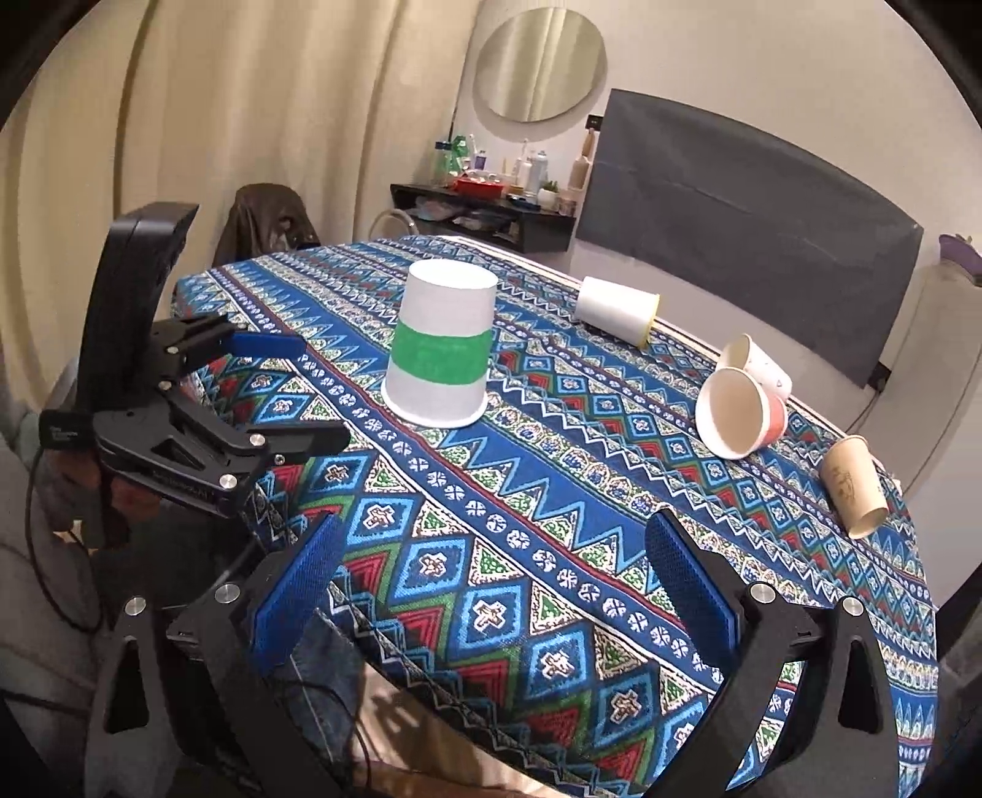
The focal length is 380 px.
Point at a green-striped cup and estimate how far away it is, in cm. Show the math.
Pixel: (434, 383)
Edges: (392, 338), (490, 348)
Span in pixels = sqrt((490 - 392)**2 + (348 - 338)**2) = 99 px
True span ~ 5.9 cm
Depth = focal length * true span / span in pixels = 380 * 5.9 / 99 = 22.6 cm
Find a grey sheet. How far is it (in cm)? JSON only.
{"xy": [700, 195], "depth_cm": 89.7}
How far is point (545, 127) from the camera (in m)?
1.096
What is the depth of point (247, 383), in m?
0.229
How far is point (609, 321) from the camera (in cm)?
40.5
